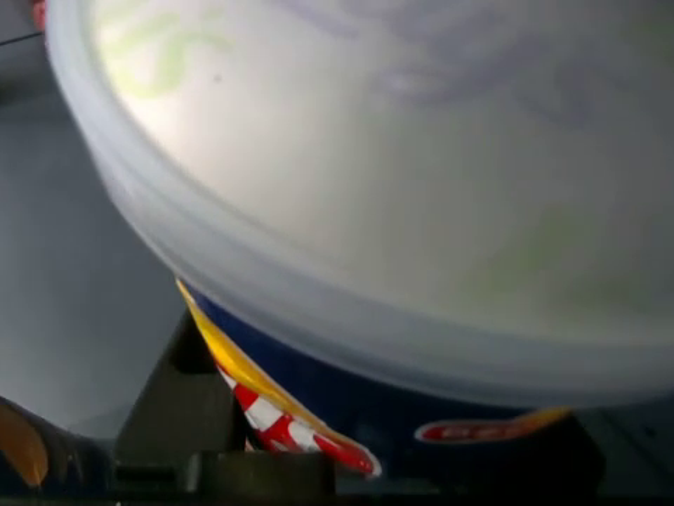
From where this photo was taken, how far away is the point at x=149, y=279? Maybe 10.2 in.
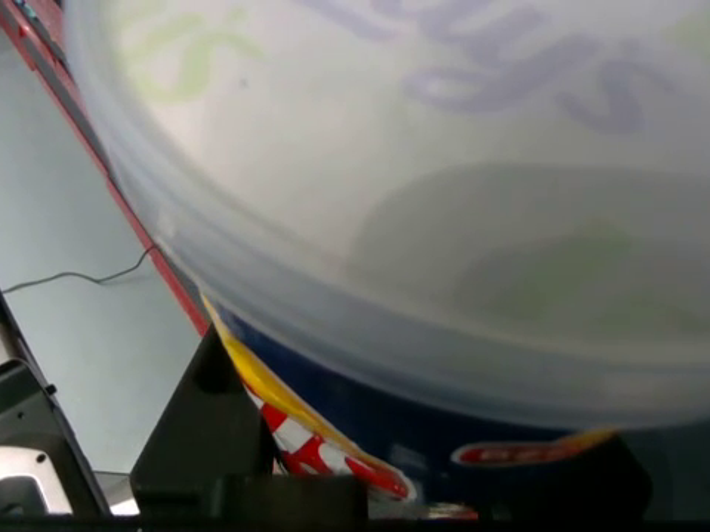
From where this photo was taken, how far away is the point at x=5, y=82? Maybe 71.7 in.
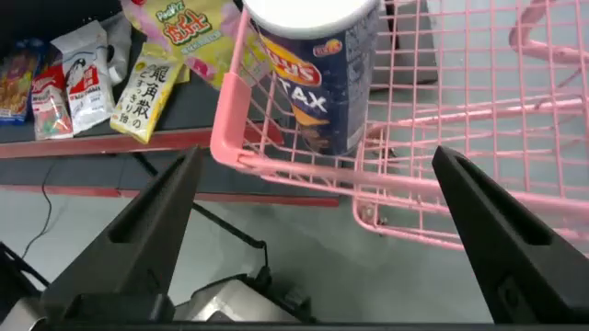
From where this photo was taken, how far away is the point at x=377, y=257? Maybe 35.8 in.
